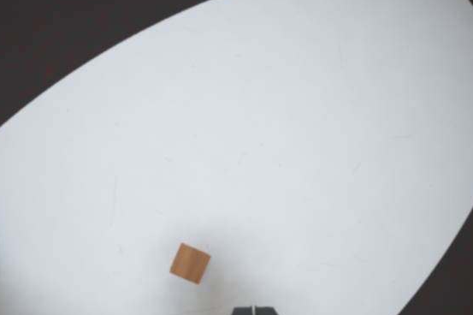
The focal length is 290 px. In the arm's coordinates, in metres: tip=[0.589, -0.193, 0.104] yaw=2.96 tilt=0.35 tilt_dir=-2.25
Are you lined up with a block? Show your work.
Block: pixel (190, 264)
Spot straight below the gripper: (204, 260)
Gap right in the image ≈ -0.014 m
Gap up in the image ≈ -0.004 m
Image right, in the arm's axes = (cos(yaw), sin(yaw)) = (cos(2.96), sin(2.96)) = (-0.984, 0.181)
Image up, in the arm's axes = (-sin(yaw), cos(yaw)) = (-0.181, -0.984)
Move = gap right * image right + gap up * image up = -0.014 * (-0.984, 0.181) + (-0.004) * (-0.181, -0.984) = (0.015, 0.001) m
Goal = tip + move = (0.589, -0.193) + (0.015, 0.001) = (0.604, -0.192) m
Length of the move = sqrt(0.015^2 + 0.001^2) = 0.015 m
Lined up (within 0.02 m)? 0.015 < 0.02, so yes
